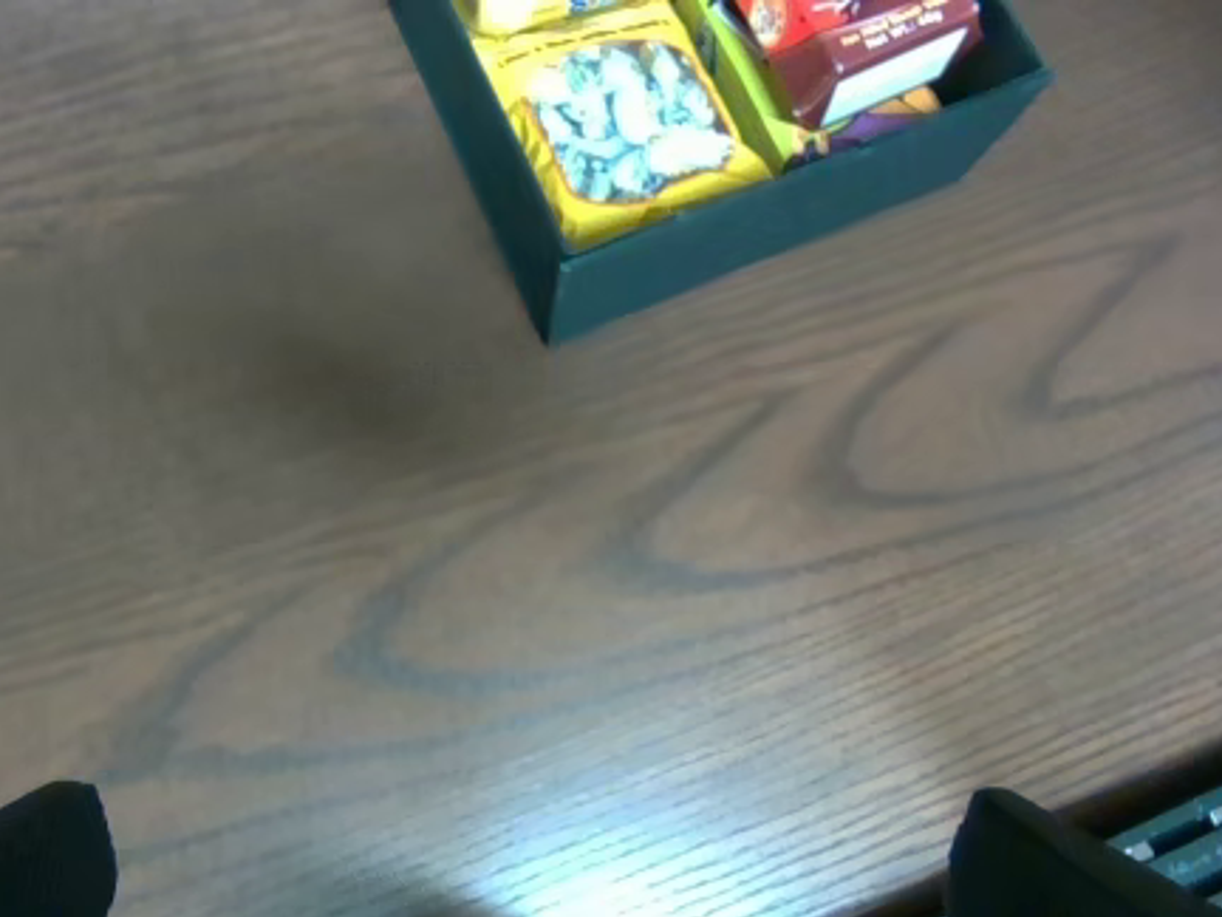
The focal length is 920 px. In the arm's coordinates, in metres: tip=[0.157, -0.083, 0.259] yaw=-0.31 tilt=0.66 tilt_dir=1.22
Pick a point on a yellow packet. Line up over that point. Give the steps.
Yellow packet: pixel (618, 117)
Where the gripper would land: (493, 735)
Offset right in the image ≈ 0.046 m
Offset up in the image ≈ 0.245 m
Image right, in the arm's axes = (cos(yaw), sin(yaw)) = (cos(-0.31), sin(-0.31)) = (0.952, -0.305)
Image up, in the arm's axes = (-sin(yaw), cos(yaw)) = (0.305, 0.952)
Move = offset right × image right + offset up × image up = 0.046 × (0.952, -0.305) + 0.245 × (0.305, 0.952) = (0.119, 0.219) m
Target = tip + move = (0.157, -0.083) + (0.119, 0.219) = (0.276, 0.136) m
Distance to move = √(0.119² + 0.219²) = 0.249 m
Lined up before moving (within 0.02 m)? 0.249 ≥ 0.02, so no
